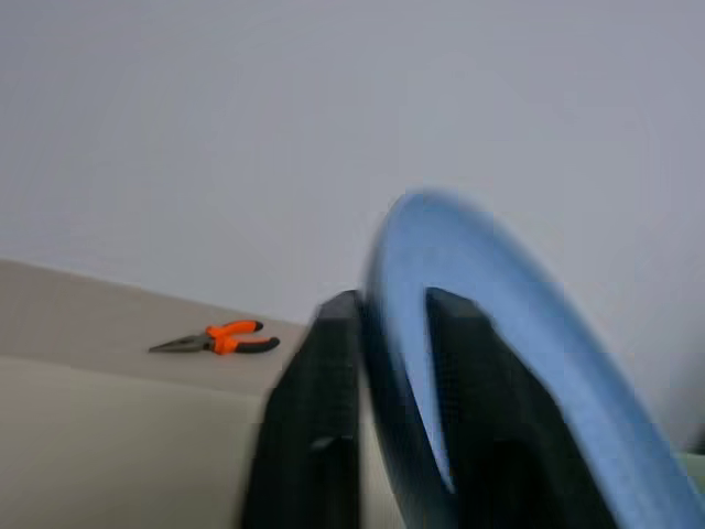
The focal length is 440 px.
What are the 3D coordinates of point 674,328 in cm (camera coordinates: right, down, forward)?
(63.5, 12.4, 84.8)

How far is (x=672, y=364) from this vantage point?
87.7cm

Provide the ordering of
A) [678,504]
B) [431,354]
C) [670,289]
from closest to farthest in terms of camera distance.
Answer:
[431,354] → [678,504] → [670,289]

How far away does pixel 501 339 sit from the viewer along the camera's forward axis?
74 millimetres

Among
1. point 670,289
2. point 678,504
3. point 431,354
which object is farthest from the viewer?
point 670,289

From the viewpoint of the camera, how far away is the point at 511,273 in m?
0.209

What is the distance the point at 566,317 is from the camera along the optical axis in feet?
0.755

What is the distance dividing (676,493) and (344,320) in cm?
21.1

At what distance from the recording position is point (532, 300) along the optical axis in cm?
21.5

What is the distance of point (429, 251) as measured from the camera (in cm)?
17.1

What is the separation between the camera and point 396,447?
7.7cm

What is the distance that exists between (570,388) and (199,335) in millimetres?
400

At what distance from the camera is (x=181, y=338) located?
47.2 centimetres

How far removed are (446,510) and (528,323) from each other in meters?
0.156

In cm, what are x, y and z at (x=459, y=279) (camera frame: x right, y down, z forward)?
(4.4, 0.5, 17.8)

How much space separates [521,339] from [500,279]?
0.097ft

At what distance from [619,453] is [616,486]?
0.017 metres

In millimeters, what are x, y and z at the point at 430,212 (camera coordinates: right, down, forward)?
(33, -23, 185)

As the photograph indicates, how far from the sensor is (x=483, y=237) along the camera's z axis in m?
0.207

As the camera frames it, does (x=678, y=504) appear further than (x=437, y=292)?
Yes

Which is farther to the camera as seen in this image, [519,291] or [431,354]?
[519,291]

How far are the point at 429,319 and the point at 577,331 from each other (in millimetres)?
180

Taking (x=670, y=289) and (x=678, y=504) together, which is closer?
(x=678, y=504)
